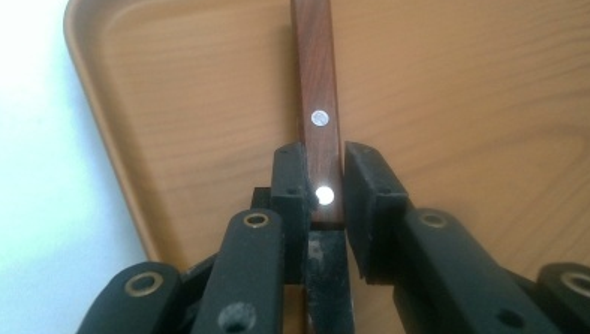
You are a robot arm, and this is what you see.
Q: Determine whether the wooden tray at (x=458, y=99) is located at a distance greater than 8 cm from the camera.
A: yes
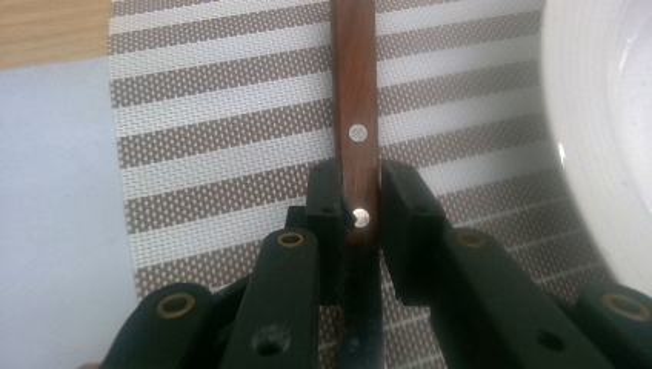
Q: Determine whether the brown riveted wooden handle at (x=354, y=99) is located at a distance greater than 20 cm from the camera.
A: no
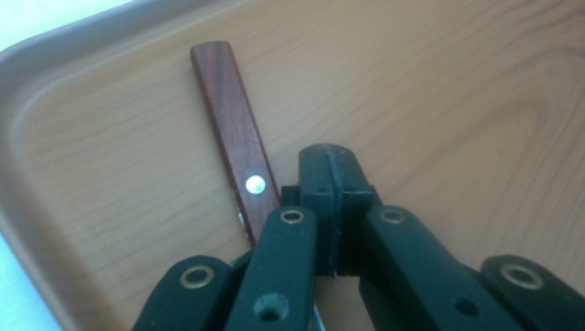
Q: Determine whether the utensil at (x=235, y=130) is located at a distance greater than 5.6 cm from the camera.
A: yes
